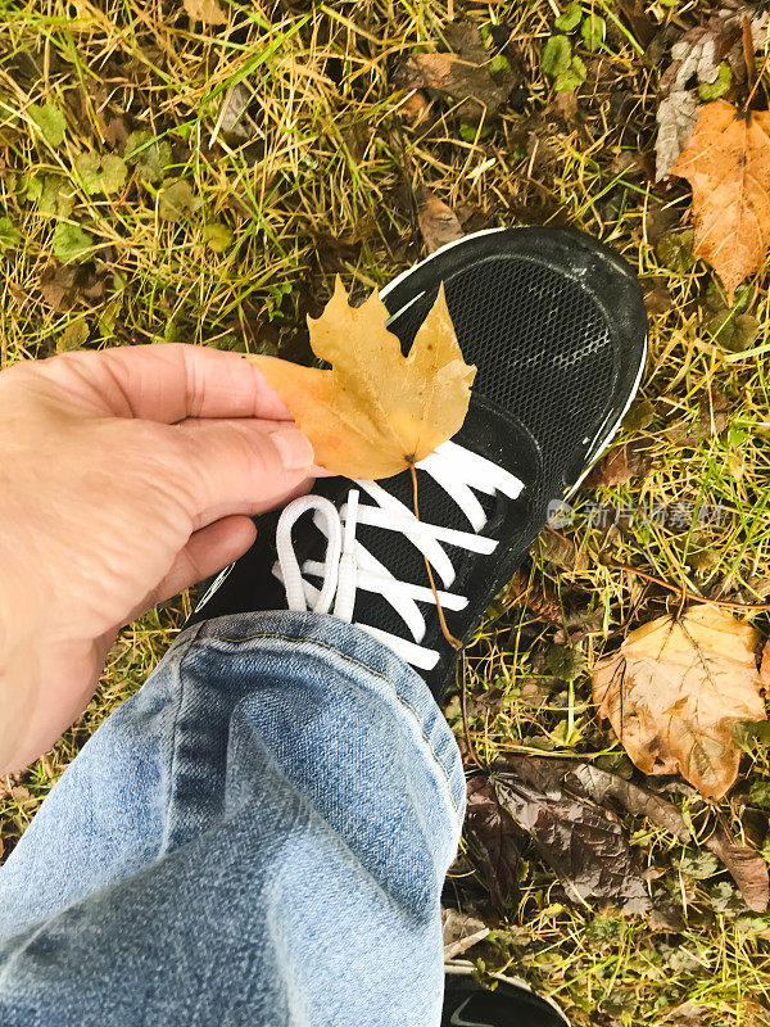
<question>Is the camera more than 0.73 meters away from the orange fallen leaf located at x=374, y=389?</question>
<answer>no</answer>
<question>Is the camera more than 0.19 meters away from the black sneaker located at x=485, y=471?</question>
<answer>yes</answer>
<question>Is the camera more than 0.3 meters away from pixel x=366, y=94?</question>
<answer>yes</answer>
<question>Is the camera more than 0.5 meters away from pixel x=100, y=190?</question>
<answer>no</answer>
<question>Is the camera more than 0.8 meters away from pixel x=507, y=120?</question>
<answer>no</answer>
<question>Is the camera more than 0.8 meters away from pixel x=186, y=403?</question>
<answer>no</answer>
